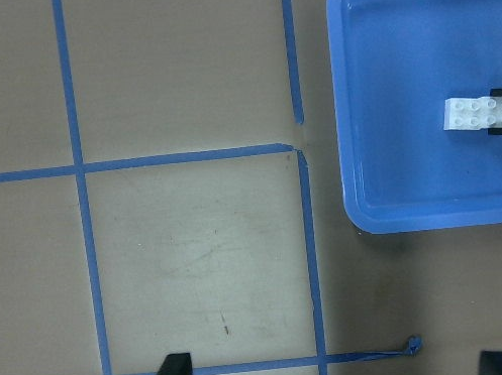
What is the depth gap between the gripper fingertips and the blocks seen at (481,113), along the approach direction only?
33.0 centimeters

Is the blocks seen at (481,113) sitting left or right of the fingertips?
right

